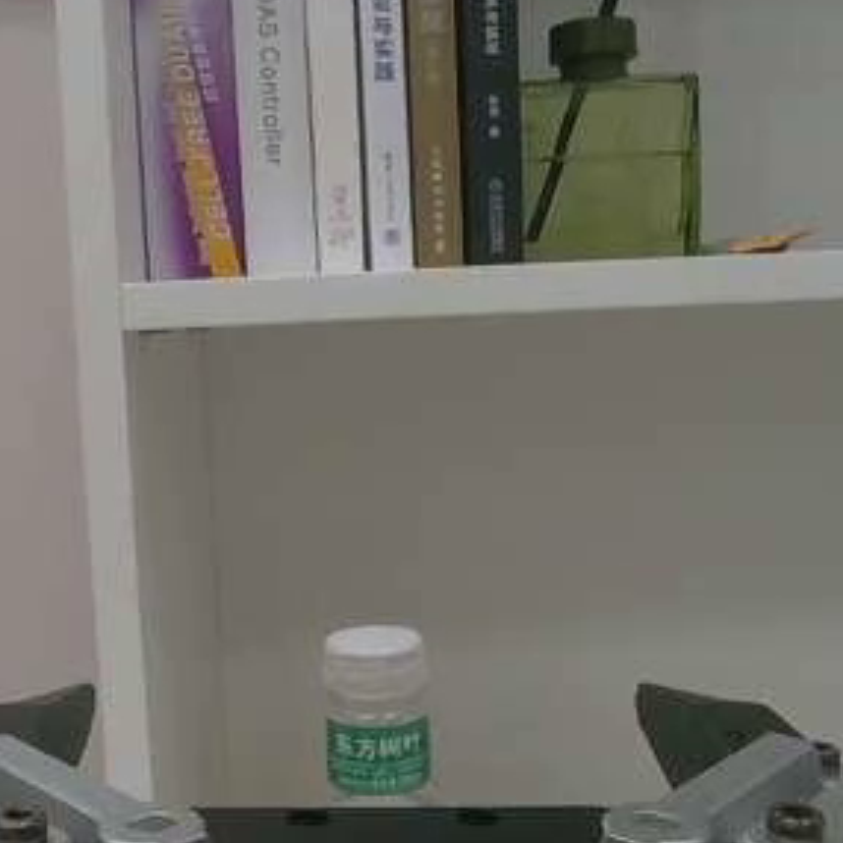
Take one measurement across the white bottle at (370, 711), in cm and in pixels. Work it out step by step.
Actual size ≈ 3.8 cm
Endpoints: (330, 713), (427, 710)
Apparent size = sqrt((427 - 330)^2 + (713 - 710)^2) = 97 px
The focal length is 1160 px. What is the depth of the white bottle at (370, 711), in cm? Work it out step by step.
Distance = focal length * actual size / apparent size = 1160 * 3.8 / 97 = 45.4 cm
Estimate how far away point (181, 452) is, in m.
0.580
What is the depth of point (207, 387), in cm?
68.0
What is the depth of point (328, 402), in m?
0.681
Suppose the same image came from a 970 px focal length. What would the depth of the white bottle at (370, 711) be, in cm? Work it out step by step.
Distance = focal length * actual size / apparent size = 970 * 3.8 / 97 = 38.0 cm
